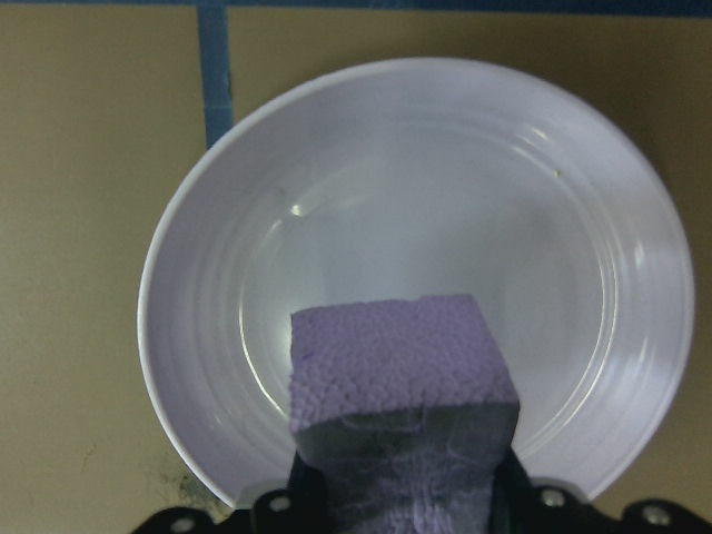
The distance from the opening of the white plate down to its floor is 2.4 centimeters.
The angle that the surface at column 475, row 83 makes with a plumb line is 49°.
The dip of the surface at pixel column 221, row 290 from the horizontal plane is 26°.
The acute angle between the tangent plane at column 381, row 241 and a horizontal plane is 1°.
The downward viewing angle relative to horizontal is 71°.
